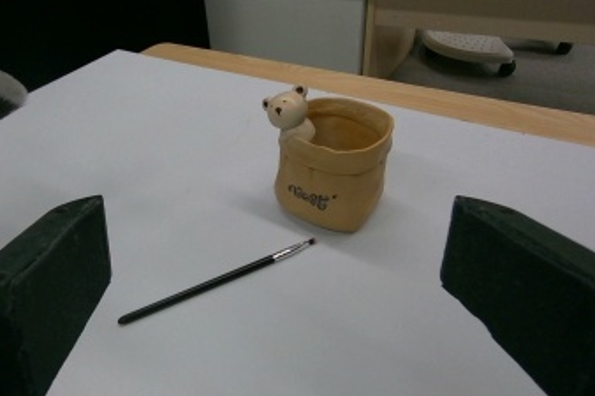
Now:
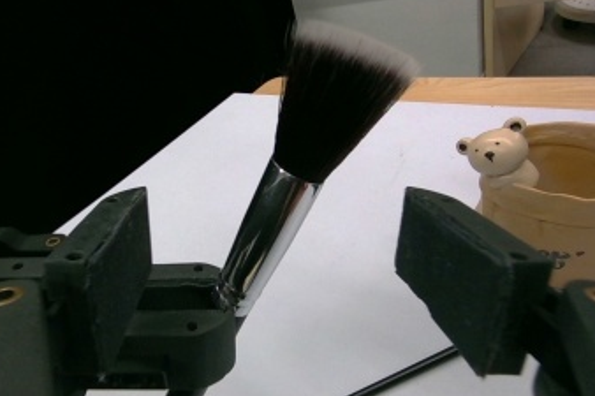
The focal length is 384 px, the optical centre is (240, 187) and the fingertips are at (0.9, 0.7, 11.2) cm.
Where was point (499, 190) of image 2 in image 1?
[287, 143]
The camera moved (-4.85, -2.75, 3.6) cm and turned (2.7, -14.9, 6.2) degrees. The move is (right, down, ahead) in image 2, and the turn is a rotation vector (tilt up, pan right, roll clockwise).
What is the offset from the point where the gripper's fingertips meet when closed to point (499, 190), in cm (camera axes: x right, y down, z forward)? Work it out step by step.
Match in image 1: (287, 143)
Lens distortion: small
Corrected for the turn = (287, 143) rotated by (-2.7, 14.9, -6.2) degrees = (389, 148)
Parallax in x = 389 - 499 = -110 px
Pixels from centre = 389 - 240 = 149 px
Depth = (focal length × move right - pixels from centre × move ahead) / parallax = (384 × (-4.85) - 149 × 3.6) / (-110) = (-1862.4 - 536.4) / (-110) = -2398.8 / (-110) = 21.8 cm
Right of the camera = (x - centre x) × depth / focal length = (499 - 240) × 21.8 / 384 = 14.7 cm
Down from the camera = (y - centre y) × depth / focal length = (190 - 187) × 21.8 / 384 = 0.2 cm
From the fingertips = (right, down, depth) - fingertips = (14.7, 0.2, 21.8) - (0.9, 0.7, 11.2) = (13.8, -0.5, 10.6) cm
Would the fingertips close on that exact spot? no
